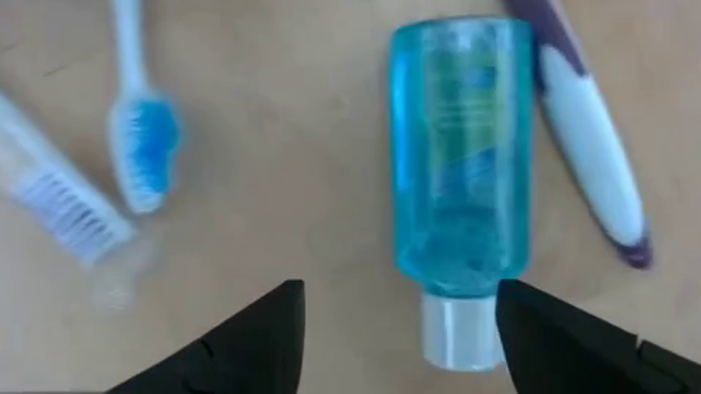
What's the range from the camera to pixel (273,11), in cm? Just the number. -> 13.2
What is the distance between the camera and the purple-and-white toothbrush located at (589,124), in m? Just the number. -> 0.128
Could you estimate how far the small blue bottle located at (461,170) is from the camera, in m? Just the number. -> 0.117
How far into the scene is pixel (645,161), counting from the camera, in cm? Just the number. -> 13.9
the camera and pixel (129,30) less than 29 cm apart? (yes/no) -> Yes.
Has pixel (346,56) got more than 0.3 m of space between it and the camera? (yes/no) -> No.
